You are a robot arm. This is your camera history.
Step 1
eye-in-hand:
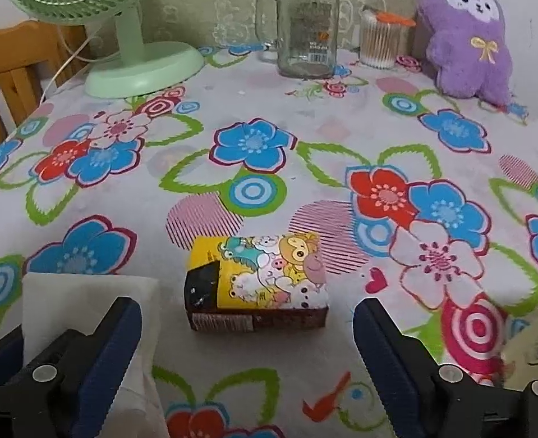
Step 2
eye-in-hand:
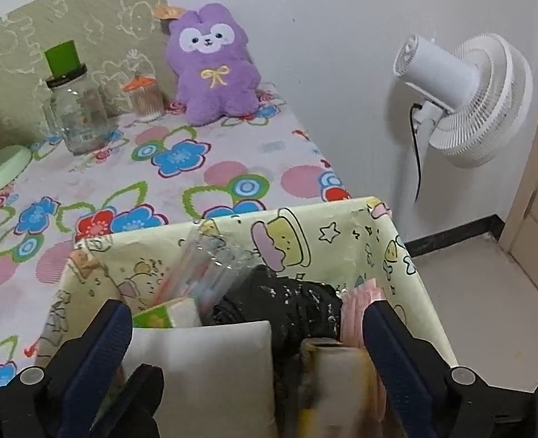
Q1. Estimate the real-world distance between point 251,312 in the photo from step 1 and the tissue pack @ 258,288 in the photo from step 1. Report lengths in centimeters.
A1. 1.2

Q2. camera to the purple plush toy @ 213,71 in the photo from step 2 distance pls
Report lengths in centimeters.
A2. 48.8

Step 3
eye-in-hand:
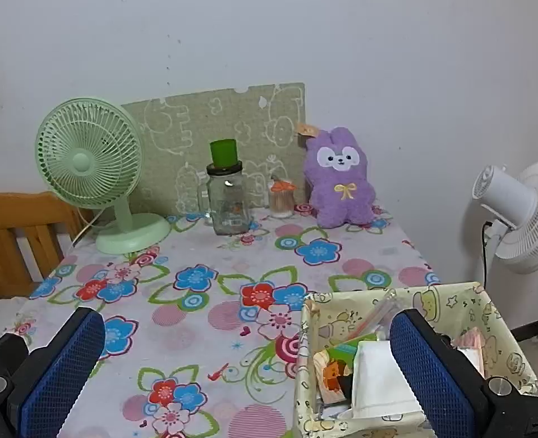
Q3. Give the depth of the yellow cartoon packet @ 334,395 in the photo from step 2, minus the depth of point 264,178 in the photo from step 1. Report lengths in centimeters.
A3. -13.4

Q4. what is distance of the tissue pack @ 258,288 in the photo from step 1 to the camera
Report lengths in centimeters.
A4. 16.8

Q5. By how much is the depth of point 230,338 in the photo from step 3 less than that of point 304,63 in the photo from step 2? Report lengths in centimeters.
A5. 22.1

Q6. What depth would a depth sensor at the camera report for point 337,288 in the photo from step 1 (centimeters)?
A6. 19.4

